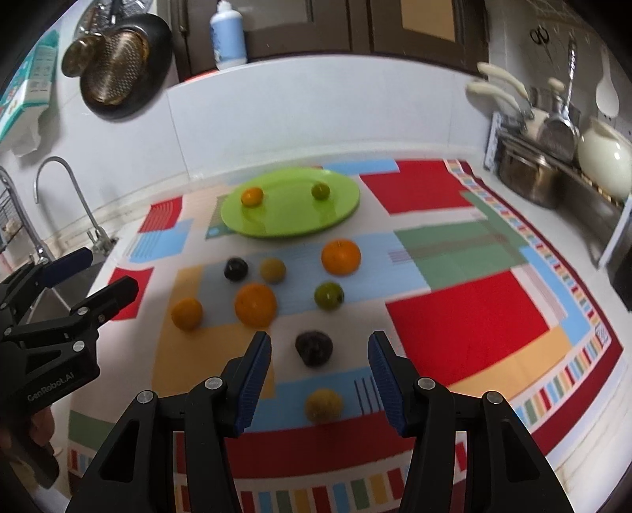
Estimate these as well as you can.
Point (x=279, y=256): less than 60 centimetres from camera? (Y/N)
Y

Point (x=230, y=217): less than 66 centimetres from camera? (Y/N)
Y

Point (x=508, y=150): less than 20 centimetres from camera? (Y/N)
N

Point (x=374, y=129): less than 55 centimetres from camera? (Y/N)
Y

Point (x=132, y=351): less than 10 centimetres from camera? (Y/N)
N

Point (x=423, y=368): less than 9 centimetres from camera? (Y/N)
N

